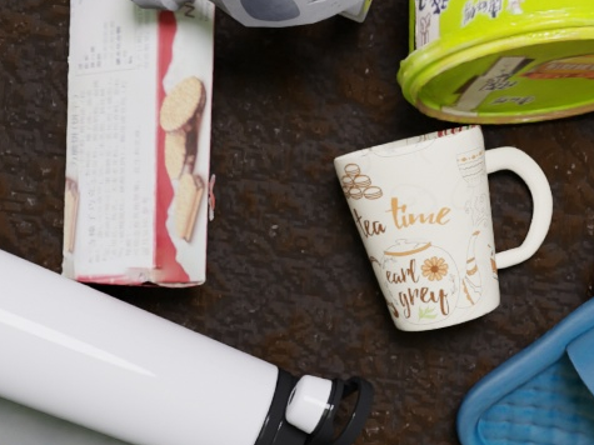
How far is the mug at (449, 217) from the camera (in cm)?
63.0
